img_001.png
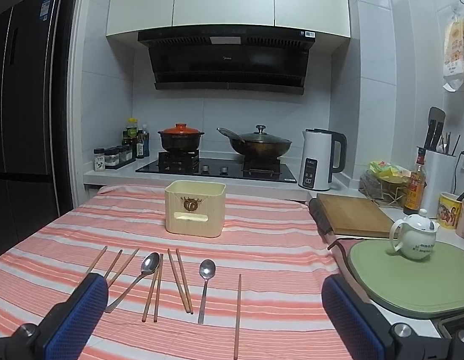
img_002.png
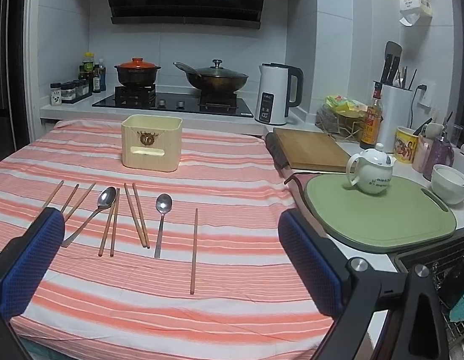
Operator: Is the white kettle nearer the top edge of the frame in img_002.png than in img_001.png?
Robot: yes
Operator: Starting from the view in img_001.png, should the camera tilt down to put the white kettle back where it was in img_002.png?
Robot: yes
